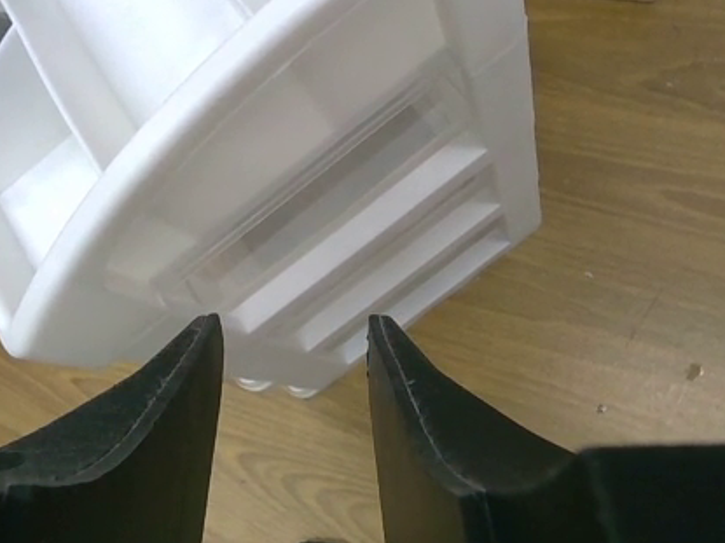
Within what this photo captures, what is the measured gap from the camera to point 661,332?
0.350m

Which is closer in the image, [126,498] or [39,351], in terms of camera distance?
[126,498]

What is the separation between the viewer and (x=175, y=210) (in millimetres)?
173

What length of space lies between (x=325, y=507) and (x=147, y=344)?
198 millimetres

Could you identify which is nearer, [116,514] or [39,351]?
[116,514]

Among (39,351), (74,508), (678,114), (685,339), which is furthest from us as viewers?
(678,114)

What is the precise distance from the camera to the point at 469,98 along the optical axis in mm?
210

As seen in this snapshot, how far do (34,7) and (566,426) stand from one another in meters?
0.299

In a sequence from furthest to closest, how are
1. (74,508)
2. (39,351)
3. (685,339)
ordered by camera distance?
(685,339) > (39,351) > (74,508)

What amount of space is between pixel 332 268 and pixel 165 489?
0.160m

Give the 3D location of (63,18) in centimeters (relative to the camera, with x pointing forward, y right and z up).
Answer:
(22.1, -10.1, 8.5)

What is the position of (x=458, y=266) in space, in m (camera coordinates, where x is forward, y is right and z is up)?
(0.355, 0.049, 0.003)

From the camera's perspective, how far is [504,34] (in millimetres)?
184

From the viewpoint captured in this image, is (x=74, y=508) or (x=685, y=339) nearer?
(x=74, y=508)

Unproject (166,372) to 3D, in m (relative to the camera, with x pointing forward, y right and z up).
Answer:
(0.109, -0.032, -0.016)

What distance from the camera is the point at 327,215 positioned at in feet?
0.797

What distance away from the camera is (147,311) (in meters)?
0.194

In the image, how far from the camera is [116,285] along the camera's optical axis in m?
0.175

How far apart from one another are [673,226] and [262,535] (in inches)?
10.75

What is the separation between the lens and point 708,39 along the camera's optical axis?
37.4cm

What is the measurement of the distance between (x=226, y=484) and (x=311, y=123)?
0.893ft

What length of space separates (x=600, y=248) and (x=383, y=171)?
0.172m

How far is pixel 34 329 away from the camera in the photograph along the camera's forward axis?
0.168 m
